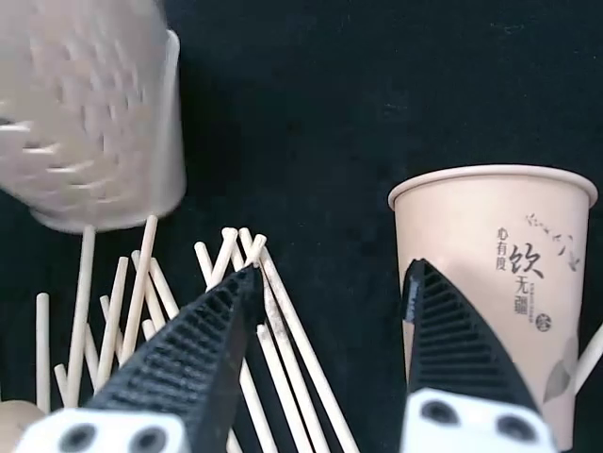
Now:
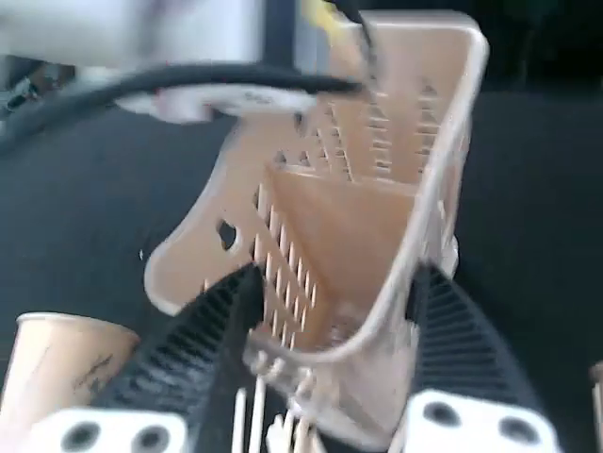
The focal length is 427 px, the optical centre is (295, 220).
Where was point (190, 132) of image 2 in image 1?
out of view
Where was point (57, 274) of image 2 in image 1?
out of view
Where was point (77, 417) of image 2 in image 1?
on the gripper
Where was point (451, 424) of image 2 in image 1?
on the gripper
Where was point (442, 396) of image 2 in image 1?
on the gripper
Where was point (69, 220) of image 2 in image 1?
out of view
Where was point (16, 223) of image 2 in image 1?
out of view
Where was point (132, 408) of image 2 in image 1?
on the gripper
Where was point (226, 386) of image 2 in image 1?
on the gripper
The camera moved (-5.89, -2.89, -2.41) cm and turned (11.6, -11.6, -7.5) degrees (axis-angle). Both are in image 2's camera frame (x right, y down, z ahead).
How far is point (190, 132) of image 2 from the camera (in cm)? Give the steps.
In image 1: out of view, so can't triangulate
Depth by eye ≈ 42.6 cm
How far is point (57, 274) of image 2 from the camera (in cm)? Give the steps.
In image 1: out of view, so can't triangulate
Depth by eye ≈ 37.2 cm
